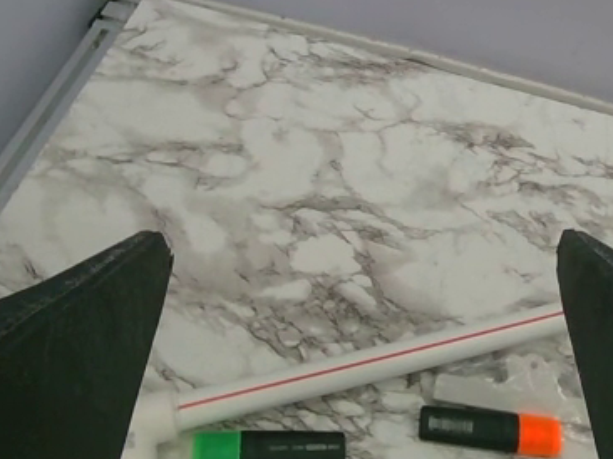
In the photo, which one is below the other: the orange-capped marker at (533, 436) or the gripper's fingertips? the orange-capped marker at (533, 436)
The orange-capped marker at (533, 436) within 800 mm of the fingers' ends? yes
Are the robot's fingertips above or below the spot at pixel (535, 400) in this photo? above
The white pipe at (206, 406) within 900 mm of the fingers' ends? yes
